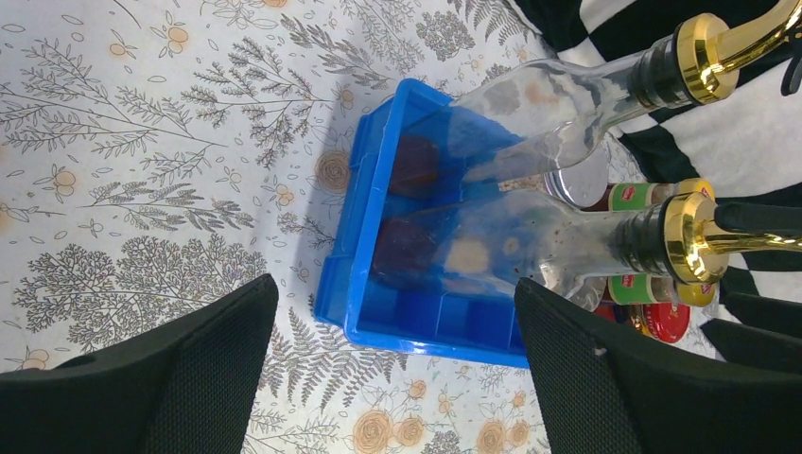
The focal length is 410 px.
end effector to the red lid near [667, 317] axial: 9 centimetres
end effector to the cap near [575, 183] axial: 13 centimetres
TCP lateral offset to the red lid near [667, 317]: 24 centimetres to the right
the cap near [575, 183] lateral offset from jaws: 12 centimetres to the right
